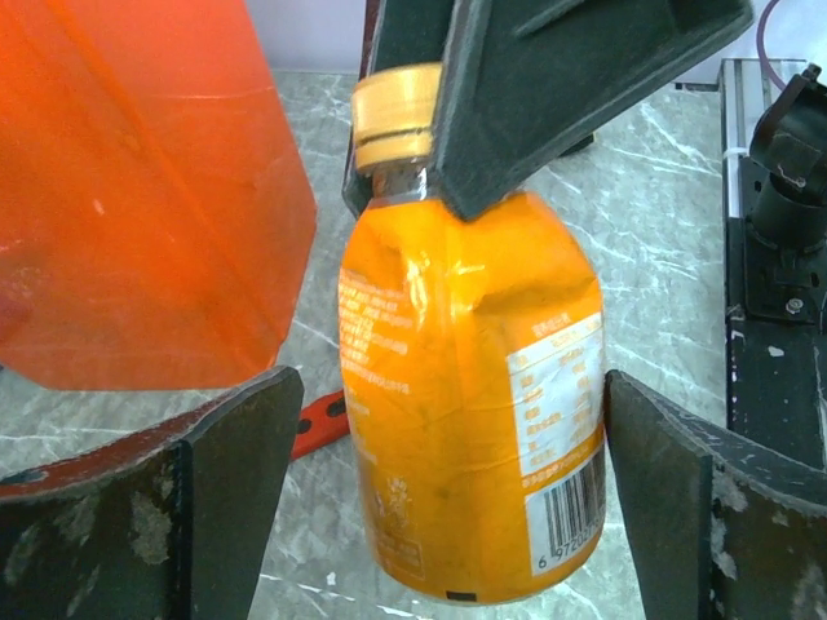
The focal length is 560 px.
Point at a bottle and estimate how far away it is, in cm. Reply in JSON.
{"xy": [472, 302], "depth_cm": 10.9}
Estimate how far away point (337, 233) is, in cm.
57.2
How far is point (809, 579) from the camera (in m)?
0.059
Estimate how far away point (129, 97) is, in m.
0.288
